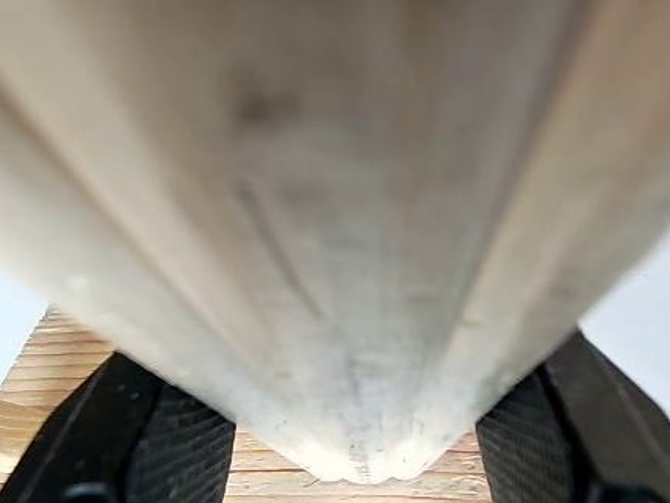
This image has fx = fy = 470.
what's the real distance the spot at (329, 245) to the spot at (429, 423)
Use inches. Roughly 1.7 in.
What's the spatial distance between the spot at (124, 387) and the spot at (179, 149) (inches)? The distance is about 1.5 in.
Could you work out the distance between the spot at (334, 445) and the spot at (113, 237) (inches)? About 2.1 in, straight-line.
